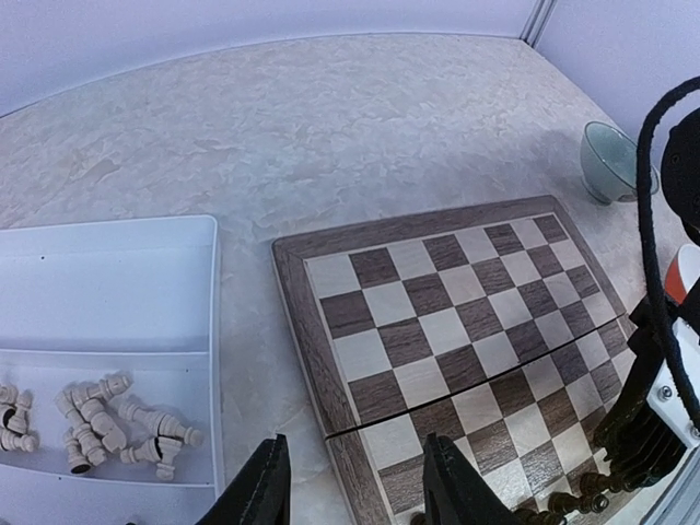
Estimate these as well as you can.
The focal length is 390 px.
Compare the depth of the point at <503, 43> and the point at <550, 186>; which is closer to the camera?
the point at <550, 186>
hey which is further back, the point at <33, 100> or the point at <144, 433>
the point at <33, 100>
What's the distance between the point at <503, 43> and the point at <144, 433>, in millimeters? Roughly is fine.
811mm
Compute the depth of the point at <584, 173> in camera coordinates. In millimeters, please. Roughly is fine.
405mm
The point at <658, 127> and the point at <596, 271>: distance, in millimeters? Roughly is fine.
468mm
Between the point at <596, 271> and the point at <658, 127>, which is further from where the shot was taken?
the point at <658, 127>
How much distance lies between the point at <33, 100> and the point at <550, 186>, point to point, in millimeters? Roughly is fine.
701mm
